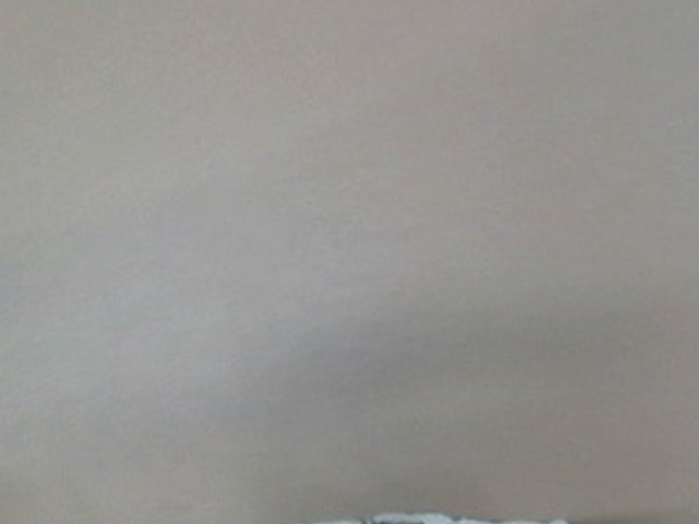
What's the as-the-crow-flies distance from pixel (648,399) to pixel (505,245)?
(A) 3.3 in
(B) 0.3 in
(C) 1.5 in
(D) 0.7 in
A
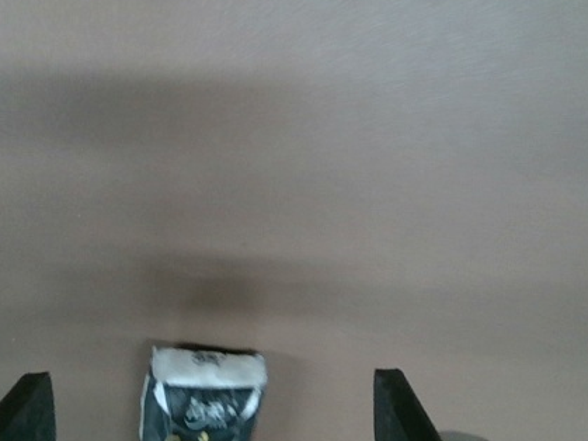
What's the as-the-crow-flies distance from pixel (211,260) to pixel (437,173)?
(A) 2.0 in
(B) 4.2 in
(C) 2.9 in
B
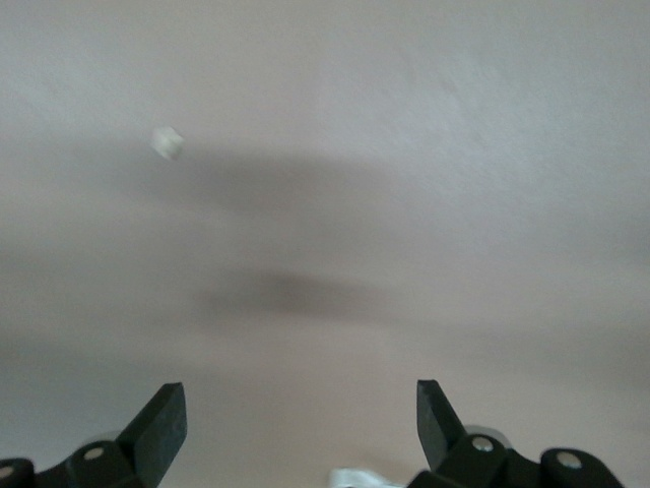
What's the as-the-crow-flies distance from pixel (53,298) to pixel (19,368)?
(A) 4.0 in
(B) 2.7 in
B
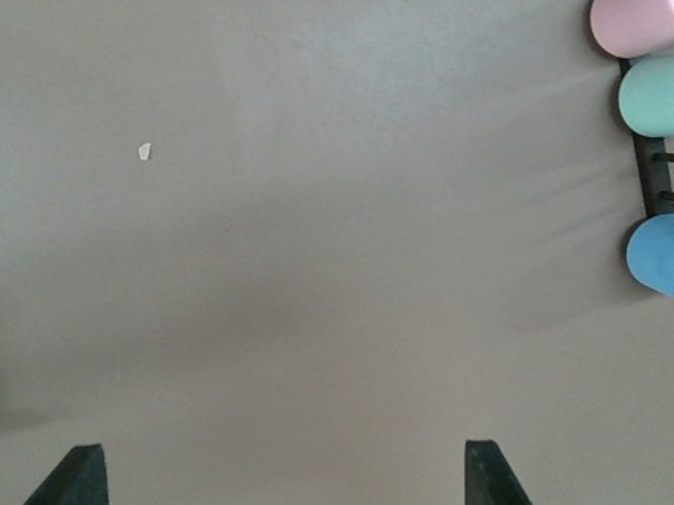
What's the as-the-crow-flies distance from pixel (354,269) to pixel (580,29)?
(A) 7.6 in
(B) 12.8 in
B
